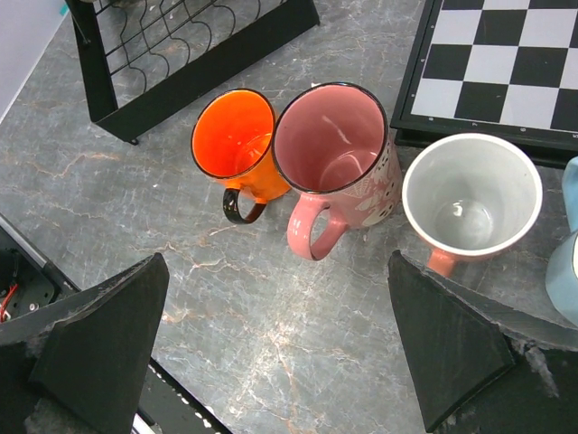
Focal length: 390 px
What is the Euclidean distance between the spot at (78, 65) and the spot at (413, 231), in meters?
0.563 m
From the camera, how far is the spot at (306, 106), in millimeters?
304 mm
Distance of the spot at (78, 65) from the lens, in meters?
0.600 m
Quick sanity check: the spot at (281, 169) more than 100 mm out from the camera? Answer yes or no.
Yes
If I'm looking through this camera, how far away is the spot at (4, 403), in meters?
0.061 m
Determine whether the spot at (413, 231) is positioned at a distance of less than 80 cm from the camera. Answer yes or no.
Yes
